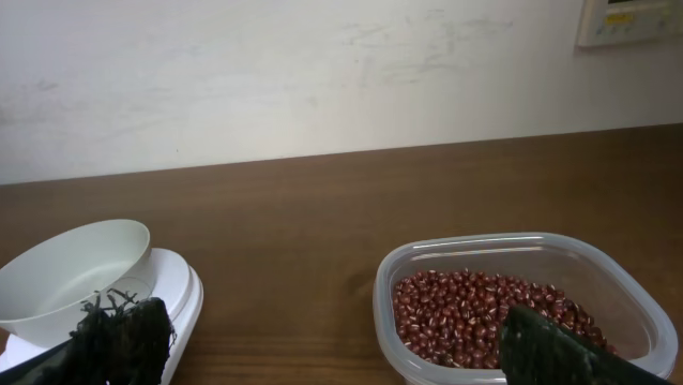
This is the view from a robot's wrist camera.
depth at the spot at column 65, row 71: 577 millimetres
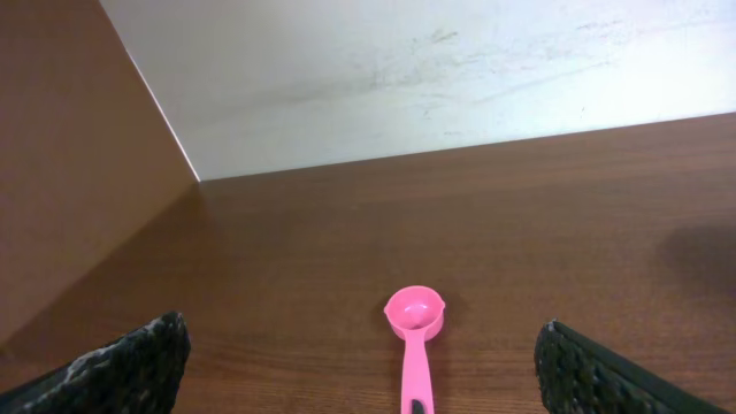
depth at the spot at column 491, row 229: 399 millimetres
